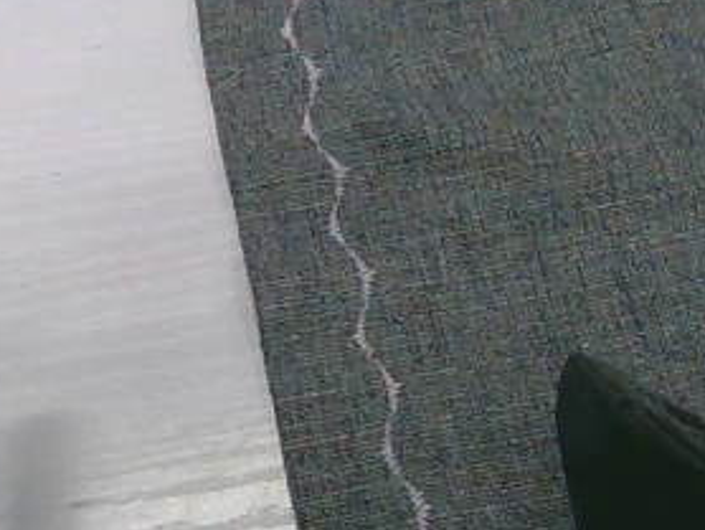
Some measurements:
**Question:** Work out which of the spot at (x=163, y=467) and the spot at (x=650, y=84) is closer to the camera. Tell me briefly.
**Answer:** The closer one is the spot at (x=163, y=467).

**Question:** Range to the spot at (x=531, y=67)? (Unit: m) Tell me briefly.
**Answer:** That's 0.207 m.

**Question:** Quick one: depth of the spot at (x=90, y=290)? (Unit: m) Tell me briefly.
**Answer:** I'd estimate 0.183 m.

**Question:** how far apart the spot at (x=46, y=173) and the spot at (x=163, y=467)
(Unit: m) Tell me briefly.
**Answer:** I get 0.062 m.

